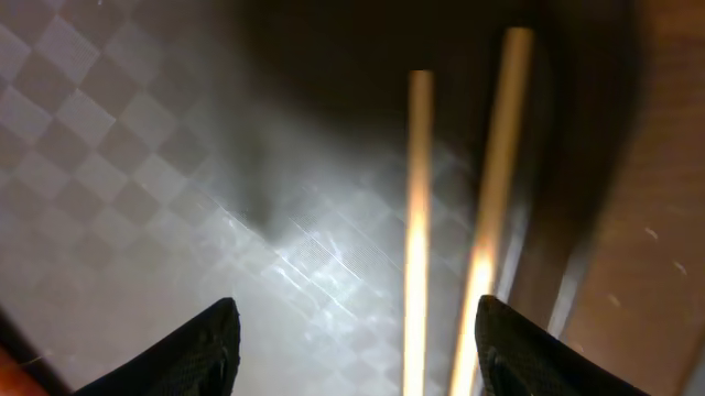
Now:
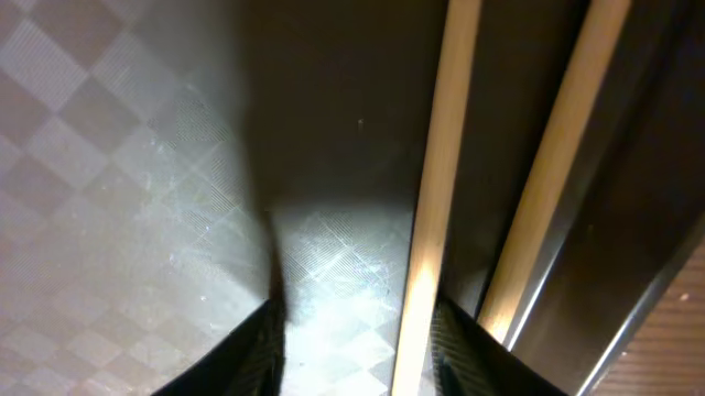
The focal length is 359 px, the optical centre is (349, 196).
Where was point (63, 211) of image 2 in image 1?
[162, 268]
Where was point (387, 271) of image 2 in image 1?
[389, 296]
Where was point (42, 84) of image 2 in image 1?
[157, 188]
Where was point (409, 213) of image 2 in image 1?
[400, 254]
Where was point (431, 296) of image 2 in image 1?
[422, 312]
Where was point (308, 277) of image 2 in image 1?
[333, 304]
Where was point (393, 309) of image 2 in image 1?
[396, 324]
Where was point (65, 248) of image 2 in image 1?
[161, 293]
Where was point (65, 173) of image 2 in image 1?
[166, 242]
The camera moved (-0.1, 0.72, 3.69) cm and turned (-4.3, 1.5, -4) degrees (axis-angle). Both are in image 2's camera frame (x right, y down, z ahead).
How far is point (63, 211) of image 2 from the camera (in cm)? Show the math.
Match in image 1: (162, 268)
Lens distortion: small
With the camera's turn undone = (162, 268) rotated by (4.3, -1.5, 4) degrees = (148, 228)
Shift in x = 148 - 63 = 85 px
Pixels from centre = 148 - 349 = -201 px
Depth = (focal length × move right - pixels from centre × move ahead) / shift = (359 × (-0.1) - (-201) × 3.69) / 85 = (-35.9 - (-741.69)) / 85 = 705.79 / 85 = 8.3 cm
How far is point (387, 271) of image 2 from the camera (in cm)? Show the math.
Match in image 1: (389, 296)
Lens distortion: small
With the camera's turn undone = (389, 296) rotated by (4.3, -1.5, 4) degrees = (373, 269)
Shift in x = 373 - 387 = -14 px
Pixels from centre = 373 - 349 = 24 px
Depth = (focal length × move right - pixels from centre × move ahead) / shift = (359 × (-0.1) - 24 × 3.69) / (-14) = (-35.9 - 88.56) / (-14) = -124.46 / (-14) = 8.9 cm
